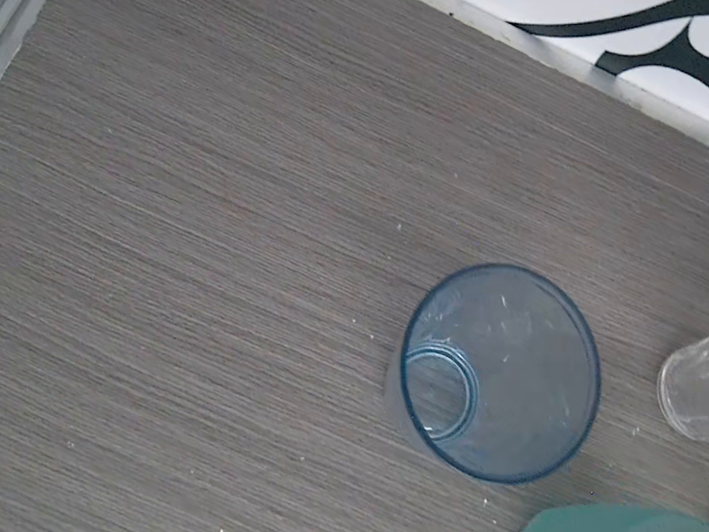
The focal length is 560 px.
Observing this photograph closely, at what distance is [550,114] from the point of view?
16.50 inches

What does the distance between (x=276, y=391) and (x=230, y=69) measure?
0.210m

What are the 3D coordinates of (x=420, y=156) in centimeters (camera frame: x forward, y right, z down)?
(40.1, 4.8, -7.0)

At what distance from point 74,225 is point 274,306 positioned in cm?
13.5

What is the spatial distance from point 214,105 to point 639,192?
1.012ft

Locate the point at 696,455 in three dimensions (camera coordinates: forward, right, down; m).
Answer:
(0.363, 0.234, 0.122)

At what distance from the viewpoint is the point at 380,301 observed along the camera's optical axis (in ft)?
1.214

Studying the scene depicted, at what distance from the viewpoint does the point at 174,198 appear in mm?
378

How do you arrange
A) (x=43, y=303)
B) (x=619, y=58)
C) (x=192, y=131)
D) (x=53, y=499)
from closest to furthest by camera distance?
(x=53, y=499)
(x=43, y=303)
(x=192, y=131)
(x=619, y=58)

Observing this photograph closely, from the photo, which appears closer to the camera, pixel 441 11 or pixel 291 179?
pixel 291 179

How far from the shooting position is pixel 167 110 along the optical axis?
0.393 m

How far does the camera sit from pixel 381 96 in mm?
410

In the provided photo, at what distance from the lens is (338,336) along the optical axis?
0.361 metres

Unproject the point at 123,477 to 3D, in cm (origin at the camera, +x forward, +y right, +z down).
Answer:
(32.8, -13.6, 11.8)

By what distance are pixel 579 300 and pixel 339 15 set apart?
25.6 cm

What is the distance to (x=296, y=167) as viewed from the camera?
0.391m

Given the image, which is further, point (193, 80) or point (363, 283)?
point (193, 80)

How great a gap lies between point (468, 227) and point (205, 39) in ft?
0.721

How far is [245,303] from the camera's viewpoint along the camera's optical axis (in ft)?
1.188

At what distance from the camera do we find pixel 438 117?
0.410m

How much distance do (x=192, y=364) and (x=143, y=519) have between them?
0.292ft

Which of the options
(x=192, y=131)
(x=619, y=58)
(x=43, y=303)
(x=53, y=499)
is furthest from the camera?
(x=619, y=58)

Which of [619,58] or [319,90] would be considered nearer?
[319,90]
